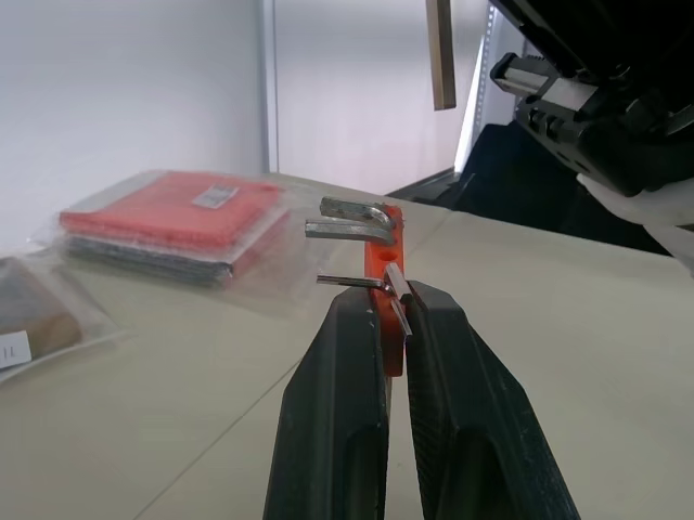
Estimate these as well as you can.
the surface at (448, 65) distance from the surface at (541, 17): 23 millimeters
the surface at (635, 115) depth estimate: 105 millimeters
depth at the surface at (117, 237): 461 millimeters
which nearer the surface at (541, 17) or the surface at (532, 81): the surface at (541, 17)
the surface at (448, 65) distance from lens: 103 millimeters
